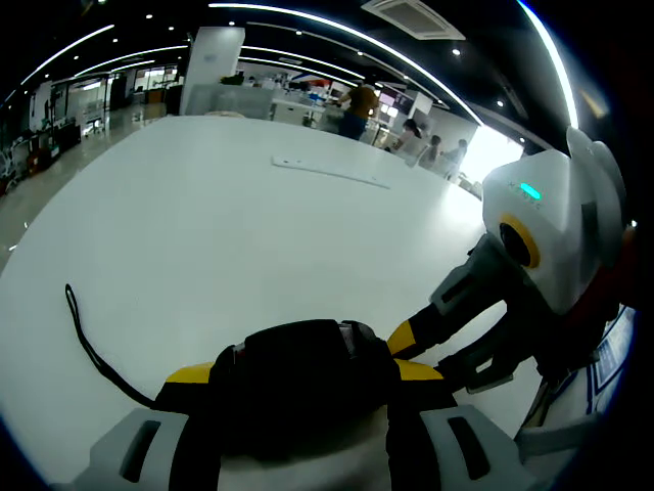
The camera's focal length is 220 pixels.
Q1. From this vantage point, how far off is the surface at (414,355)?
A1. 14.4 cm

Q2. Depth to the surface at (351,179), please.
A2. 47.0 cm

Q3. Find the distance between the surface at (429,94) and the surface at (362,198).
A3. 663.8 cm

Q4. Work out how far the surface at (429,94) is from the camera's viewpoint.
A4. 412.0 cm

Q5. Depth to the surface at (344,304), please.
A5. 20.1 cm

